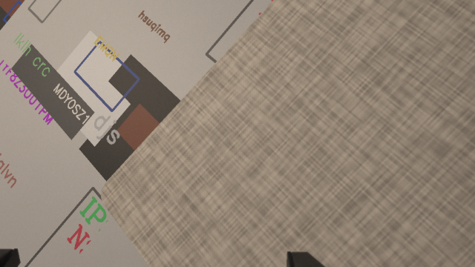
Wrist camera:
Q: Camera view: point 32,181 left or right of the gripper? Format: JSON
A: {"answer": "left"}
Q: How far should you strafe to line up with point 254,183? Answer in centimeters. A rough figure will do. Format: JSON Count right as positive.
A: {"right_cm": 3}
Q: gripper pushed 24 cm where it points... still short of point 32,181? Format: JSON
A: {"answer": false}
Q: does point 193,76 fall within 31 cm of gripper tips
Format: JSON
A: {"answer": true}
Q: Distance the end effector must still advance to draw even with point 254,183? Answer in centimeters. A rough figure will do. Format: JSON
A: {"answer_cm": 9}
